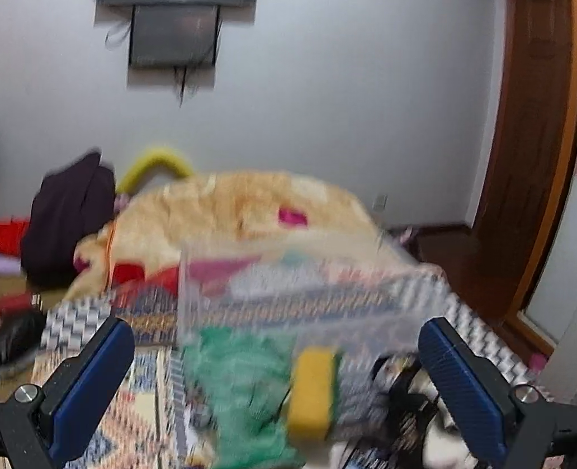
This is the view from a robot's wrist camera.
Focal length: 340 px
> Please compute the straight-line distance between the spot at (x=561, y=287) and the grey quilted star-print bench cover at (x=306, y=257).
I can't tell, because I don't see any grey quilted star-print bench cover.
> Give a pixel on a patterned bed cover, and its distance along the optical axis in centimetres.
(x=143, y=427), 23.9 cm
